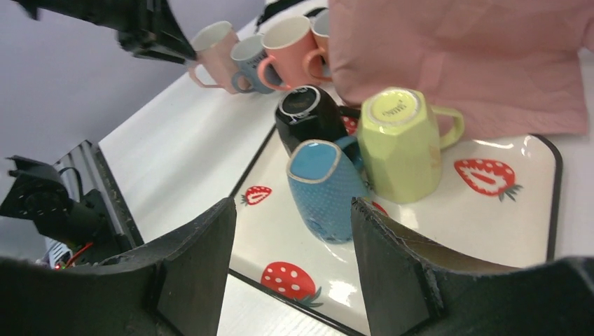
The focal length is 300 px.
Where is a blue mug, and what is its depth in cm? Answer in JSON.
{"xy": [326, 183], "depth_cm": 27.2}
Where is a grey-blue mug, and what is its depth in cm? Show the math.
Location: (248, 52)
Endpoints: (243, 40), (253, 91)
Size in pixels = √((253 − 243)² + (91 − 40)²) = 52 px
True size ≈ 8.9 cm
Distance = focal length × true size ÷ size in pixels = 300 × 8.9 ÷ 52 = 51.3 cm
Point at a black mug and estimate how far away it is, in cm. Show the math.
Location: (308, 119)
Endpoints: (277, 127), (337, 106)
Size in pixels = √((337 − 277)² + (127 − 106)²) = 64 px
True size ≈ 7.0 cm
Distance = focal length × true size ÷ size in pixels = 300 × 7.0 ÷ 64 = 32.8 cm
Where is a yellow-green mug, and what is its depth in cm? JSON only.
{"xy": [403, 143], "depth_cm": 27.1}
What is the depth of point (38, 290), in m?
0.040
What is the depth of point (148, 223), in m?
0.471
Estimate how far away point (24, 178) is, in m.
0.385
